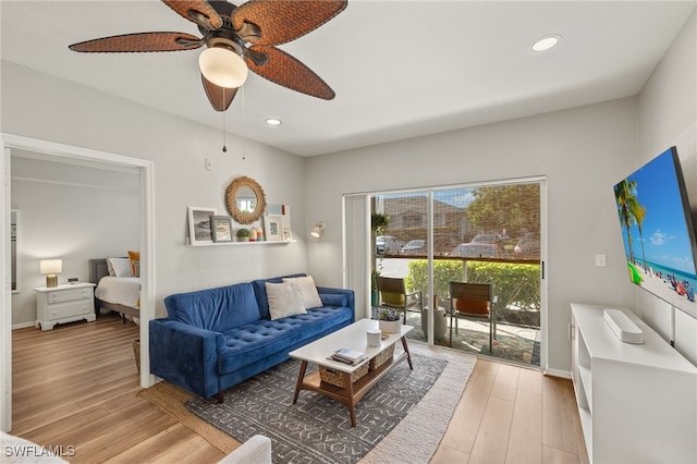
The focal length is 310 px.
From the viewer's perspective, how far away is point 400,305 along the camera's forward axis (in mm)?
3971

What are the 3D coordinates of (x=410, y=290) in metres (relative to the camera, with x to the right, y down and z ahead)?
(0.82, 0.77, 4.06)

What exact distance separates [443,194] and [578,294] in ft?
5.51

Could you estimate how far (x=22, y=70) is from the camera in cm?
216

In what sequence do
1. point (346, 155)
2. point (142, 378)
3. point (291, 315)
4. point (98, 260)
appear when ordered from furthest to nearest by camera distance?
point (98, 260)
point (346, 155)
point (291, 315)
point (142, 378)

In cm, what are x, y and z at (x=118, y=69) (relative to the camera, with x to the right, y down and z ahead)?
(-166, -117, 221)

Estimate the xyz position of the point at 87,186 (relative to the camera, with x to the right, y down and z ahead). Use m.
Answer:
(-4.49, -0.78, 5.27)

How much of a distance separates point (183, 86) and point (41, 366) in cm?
331

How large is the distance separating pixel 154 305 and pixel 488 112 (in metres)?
3.71

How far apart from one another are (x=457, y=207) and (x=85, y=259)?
6.12 meters

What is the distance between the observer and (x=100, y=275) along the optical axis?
17.6 feet

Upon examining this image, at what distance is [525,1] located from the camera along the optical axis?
1.57 metres

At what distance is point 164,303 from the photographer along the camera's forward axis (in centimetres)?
288

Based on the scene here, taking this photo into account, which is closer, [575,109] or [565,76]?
[565,76]

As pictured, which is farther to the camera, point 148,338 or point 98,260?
point 98,260

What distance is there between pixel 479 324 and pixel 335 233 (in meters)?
2.25

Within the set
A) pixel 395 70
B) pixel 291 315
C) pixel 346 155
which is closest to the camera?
pixel 395 70

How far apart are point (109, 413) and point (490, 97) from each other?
4.07 metres

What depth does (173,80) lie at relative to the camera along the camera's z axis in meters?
2.36

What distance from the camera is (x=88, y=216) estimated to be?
5324 mm

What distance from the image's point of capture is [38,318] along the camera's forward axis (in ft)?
15.1

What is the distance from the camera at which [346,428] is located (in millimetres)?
2172
